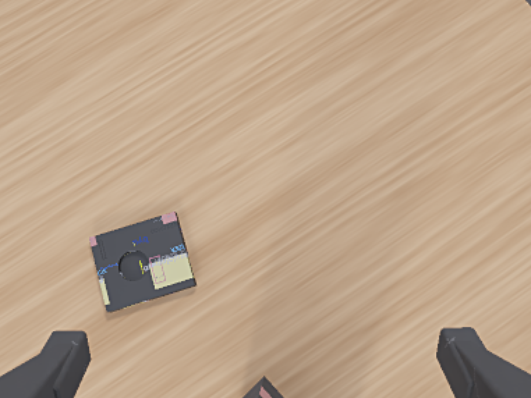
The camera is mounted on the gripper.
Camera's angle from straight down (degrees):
13
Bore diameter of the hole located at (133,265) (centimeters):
2
